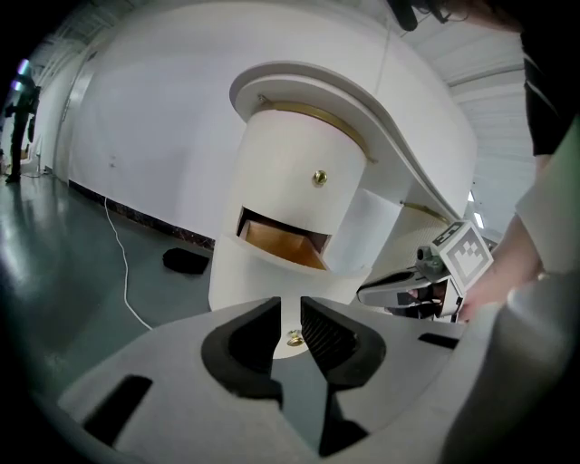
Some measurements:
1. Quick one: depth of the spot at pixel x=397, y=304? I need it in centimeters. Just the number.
14.3
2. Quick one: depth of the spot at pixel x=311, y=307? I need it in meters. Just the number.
0.092
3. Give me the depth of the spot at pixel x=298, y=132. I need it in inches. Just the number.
9.1
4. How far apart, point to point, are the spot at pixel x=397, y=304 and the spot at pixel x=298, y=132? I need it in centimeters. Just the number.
32.9
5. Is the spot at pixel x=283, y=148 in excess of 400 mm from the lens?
No.
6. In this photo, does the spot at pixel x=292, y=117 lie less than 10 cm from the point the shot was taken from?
No.
